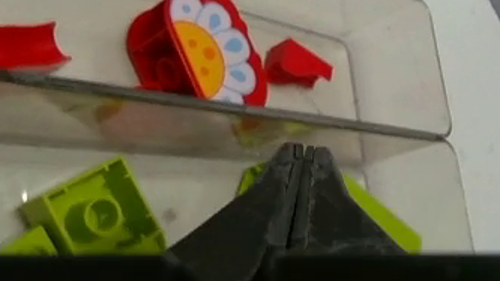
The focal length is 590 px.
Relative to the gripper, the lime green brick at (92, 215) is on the left.
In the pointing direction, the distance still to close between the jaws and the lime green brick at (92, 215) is 11mm.
